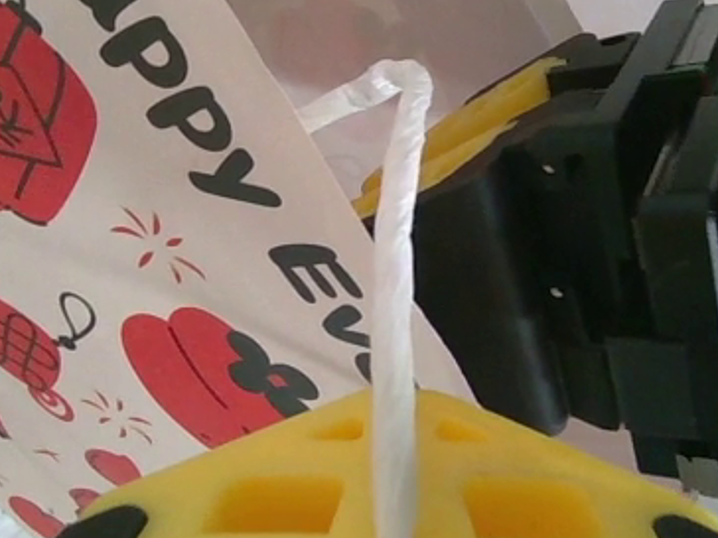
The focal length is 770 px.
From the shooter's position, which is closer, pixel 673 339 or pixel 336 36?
pixel 673 339

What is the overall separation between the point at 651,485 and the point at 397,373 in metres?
0.027

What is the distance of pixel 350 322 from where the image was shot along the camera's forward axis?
0.154 meters

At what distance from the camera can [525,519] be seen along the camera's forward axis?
0.074 meters

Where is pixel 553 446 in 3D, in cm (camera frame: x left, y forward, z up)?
(-1.9, 7.7, -1.7)

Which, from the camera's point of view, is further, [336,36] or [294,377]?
[336,36]

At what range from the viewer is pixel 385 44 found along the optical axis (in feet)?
0.785

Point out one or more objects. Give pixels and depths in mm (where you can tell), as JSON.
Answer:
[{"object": "bag", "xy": [62, 115], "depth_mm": 147}, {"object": "white twisted-paper cord handle", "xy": [397, 213]}]

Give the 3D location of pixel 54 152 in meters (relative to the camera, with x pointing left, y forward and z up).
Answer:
(0.061, 0.155, 0.024)

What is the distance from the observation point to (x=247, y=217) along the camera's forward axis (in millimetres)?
146

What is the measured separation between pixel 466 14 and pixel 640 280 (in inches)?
4.95

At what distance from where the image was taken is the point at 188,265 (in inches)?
6.42

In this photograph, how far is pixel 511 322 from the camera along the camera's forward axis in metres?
0.140

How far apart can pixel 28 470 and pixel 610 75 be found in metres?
0.239

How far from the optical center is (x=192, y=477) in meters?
0.073

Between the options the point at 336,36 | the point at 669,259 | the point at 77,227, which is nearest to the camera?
the point at 669,259

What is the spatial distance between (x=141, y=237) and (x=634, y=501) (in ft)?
0.397

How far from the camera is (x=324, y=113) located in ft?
0.443
